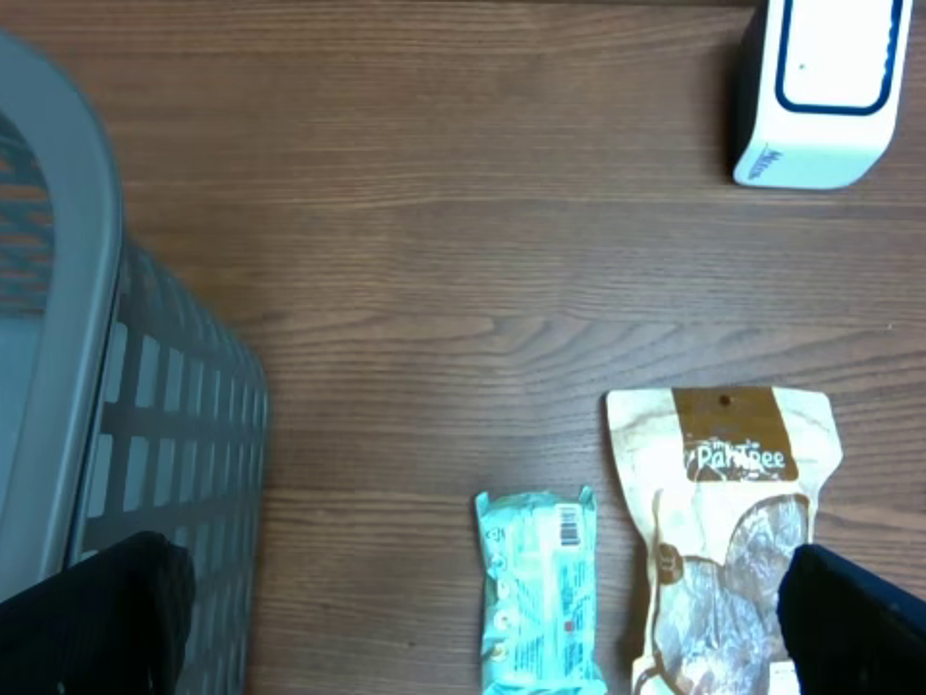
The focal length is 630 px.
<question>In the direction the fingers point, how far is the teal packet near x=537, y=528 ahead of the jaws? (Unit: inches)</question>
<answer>9.3 inches</answer>
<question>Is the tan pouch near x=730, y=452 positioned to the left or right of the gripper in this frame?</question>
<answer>right</answer>
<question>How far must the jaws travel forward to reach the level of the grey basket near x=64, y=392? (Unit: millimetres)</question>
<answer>43 millimetres</answer>
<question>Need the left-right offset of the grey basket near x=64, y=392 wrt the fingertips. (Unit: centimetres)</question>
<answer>left 8.7 centimetres</answer>
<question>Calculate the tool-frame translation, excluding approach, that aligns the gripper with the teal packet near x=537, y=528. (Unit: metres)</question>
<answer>right 0.035 metres / down 0.202 metres</answer>
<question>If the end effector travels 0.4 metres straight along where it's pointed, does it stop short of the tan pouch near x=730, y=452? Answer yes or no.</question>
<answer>no</answer>
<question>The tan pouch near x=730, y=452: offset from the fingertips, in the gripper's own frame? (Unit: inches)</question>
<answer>right 6.1 inches / down 6.2 inches / forward 9.9 inches</answer>
